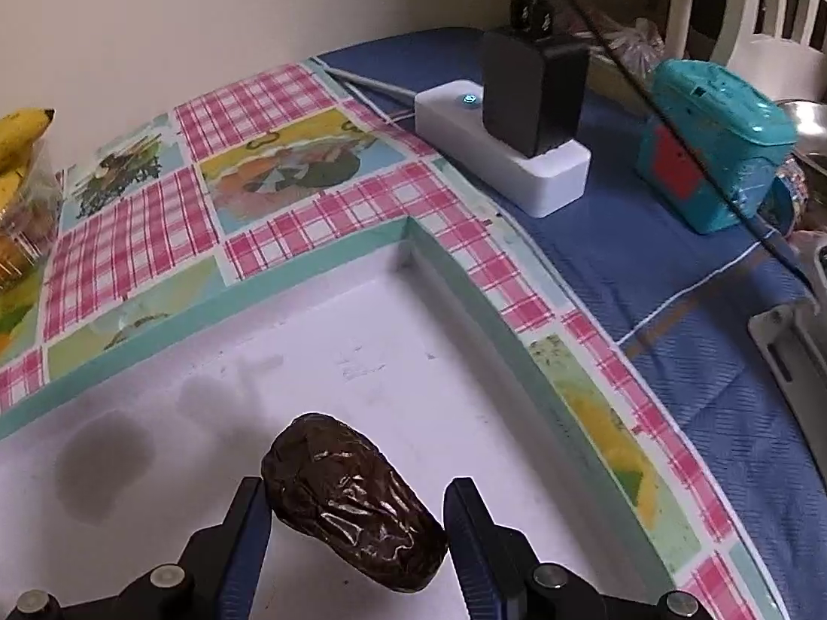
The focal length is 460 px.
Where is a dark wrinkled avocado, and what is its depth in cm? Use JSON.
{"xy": [327, 480], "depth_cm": 10.7}
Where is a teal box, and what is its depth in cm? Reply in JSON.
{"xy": [700, 107], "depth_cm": 15.6}
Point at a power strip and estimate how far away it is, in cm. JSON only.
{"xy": [549, 181], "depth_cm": 20.8}
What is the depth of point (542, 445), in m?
0.157
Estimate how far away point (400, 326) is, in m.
0.197
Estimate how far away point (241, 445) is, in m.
0.180
